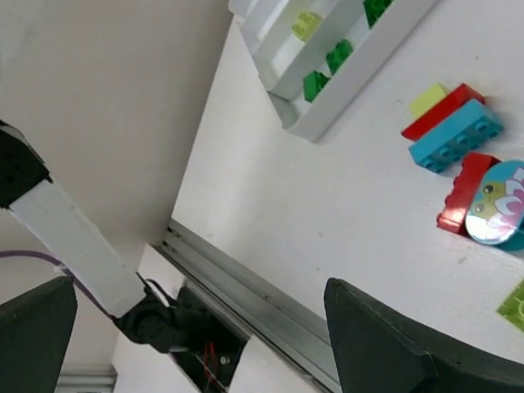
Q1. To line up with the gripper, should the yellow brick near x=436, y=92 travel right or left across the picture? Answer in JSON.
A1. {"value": "left"}

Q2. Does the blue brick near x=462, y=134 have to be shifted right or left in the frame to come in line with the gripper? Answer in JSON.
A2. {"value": "left"}

